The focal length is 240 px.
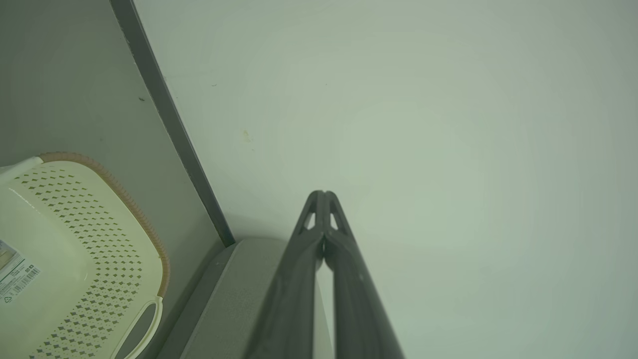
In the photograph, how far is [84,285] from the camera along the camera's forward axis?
0.41 m

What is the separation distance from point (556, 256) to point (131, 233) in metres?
0.98

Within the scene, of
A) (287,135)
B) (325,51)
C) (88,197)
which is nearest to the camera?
(88,197)

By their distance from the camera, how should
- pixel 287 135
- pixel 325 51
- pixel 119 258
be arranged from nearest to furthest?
pixel 119 258, pixel 325 51, pixel 287 135

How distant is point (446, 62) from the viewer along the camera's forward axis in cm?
46.7

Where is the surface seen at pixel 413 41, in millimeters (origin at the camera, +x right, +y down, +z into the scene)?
(182, -290, 460)

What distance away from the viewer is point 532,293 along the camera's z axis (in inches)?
27.96

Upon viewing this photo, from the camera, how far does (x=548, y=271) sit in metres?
0.66

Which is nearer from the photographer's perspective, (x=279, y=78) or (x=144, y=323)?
(x=144, y=323)

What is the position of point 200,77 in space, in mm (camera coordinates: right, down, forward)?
(-266, -253, 530)

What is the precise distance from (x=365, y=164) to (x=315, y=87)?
21.8cm

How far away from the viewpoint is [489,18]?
0.42 metres

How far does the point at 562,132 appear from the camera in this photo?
18.88 inches

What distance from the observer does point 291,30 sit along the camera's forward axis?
1.549 feet

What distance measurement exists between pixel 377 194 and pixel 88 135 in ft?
2.10

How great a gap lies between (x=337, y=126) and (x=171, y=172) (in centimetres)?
45.9

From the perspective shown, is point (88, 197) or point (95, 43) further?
point (95, 43)

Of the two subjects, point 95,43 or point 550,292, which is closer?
point 95,43

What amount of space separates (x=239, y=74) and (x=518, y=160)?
65.3cm

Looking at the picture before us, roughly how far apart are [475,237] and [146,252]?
765 millimetres

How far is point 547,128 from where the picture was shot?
489 millimetres

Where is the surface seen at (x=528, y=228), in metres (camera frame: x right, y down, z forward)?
(0.535, 0.098, 0.605)

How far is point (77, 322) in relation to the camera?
0.39 meters
